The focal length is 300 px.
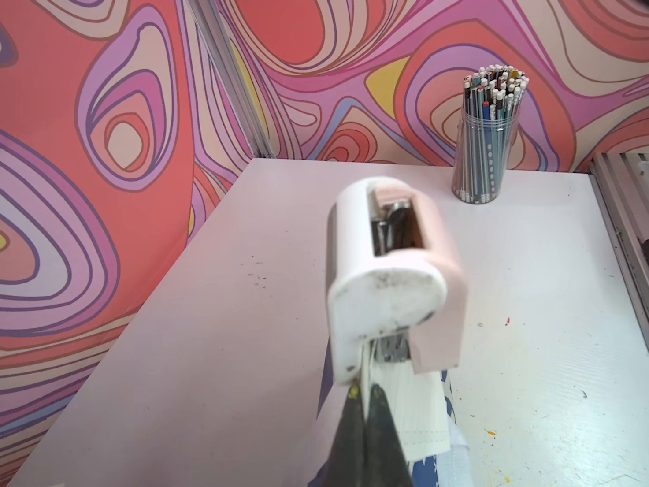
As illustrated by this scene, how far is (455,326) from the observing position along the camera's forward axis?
0.270 ft

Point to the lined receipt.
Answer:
(418,417)

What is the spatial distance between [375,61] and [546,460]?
0.591 m

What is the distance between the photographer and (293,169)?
67.9cm

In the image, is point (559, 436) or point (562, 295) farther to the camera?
point (562, 295)

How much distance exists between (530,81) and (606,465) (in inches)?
20.04

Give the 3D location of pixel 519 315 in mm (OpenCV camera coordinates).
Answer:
(258, 89, 361)

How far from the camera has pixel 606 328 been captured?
1.068 ft

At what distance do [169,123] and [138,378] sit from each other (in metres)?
0.389

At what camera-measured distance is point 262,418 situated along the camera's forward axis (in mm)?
372

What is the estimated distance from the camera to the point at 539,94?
46.7 centimetres

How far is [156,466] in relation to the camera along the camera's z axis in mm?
370

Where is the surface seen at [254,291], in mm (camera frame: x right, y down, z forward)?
(-107, 72, 492)

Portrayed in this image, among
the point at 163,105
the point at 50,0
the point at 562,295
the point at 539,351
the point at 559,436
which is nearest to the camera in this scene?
the point at 559,436

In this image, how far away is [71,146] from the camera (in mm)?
439

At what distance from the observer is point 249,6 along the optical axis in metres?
0.547

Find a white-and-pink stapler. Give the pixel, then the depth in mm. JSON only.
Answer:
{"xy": [389, 270], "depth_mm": 65}

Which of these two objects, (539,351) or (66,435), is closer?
(539,351)

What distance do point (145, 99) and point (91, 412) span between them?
1.423ft
